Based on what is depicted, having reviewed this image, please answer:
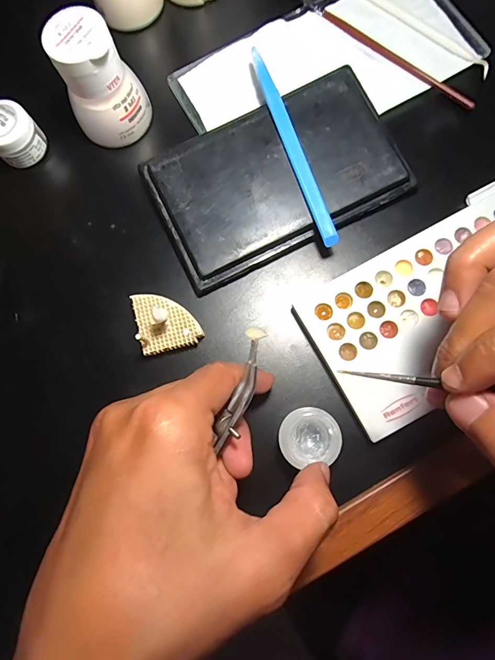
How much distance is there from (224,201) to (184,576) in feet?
0.644

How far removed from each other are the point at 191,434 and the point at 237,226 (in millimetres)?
141

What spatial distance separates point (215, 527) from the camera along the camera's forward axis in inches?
5.14

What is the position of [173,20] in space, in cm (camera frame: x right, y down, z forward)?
(-5.8, -24.7, 30.1)

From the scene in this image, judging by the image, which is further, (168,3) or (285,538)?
(168,3)

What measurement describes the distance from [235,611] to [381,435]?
12.2cm

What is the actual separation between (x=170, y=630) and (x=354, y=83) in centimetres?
29.2

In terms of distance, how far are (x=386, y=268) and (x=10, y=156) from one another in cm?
25.4

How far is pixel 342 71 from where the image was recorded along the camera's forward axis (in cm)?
24.8

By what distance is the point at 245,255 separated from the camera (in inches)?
9.24

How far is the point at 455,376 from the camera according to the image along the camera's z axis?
5.34 inches

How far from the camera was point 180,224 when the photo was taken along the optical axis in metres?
0.236

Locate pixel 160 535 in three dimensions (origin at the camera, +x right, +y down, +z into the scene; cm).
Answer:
(-2.8, 6.6, 12.2)

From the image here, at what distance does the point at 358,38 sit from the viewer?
26.3cm

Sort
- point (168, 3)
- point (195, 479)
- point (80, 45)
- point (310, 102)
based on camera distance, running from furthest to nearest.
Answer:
point (168, 3) > point (310, 102) > point (80, 45) > point (195, 479)

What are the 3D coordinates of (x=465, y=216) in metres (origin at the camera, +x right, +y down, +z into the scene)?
(0.133, -0.070, 0.232)

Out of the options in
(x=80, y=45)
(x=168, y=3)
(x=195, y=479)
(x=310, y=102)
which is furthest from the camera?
(x=168, y=3)

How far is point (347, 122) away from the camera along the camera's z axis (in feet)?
0.781

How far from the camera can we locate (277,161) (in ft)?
0.779

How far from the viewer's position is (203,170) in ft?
0.783

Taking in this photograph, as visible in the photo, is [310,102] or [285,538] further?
[310,102]

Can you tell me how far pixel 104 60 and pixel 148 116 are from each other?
50mm

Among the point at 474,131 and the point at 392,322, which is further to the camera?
the point at 474,131
